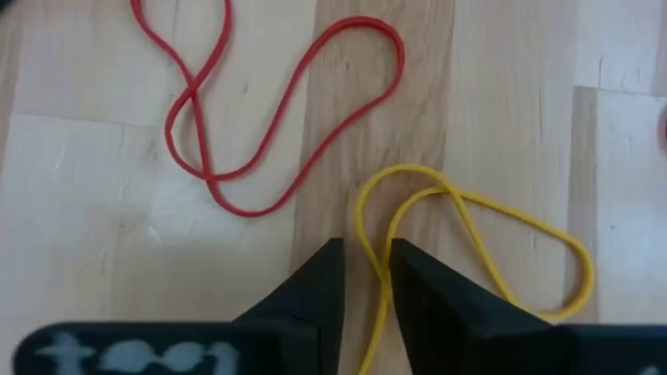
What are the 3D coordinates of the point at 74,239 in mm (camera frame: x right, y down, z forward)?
(-77, 15, 105)

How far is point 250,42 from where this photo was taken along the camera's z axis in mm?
113

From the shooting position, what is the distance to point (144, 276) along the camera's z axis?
10.6 centimetres

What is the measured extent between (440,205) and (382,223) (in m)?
0.02

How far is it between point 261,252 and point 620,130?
0.13m

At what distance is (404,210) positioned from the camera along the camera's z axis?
0.368 ft

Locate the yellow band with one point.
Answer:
(474, 239)

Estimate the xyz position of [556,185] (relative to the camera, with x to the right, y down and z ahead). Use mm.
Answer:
(75, -1, 118)

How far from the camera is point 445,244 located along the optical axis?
4.49 inches

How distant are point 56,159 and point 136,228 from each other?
3.1 cm

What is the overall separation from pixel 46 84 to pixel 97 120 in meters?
0.02

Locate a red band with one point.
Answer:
(281,113)

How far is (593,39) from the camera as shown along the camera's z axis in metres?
0.12

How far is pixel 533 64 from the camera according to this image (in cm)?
12.0

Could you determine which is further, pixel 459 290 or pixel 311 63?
pixel 311 63

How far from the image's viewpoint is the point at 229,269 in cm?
10.8

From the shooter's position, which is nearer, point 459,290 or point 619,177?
point 459,290

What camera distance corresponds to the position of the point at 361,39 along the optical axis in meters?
0.12
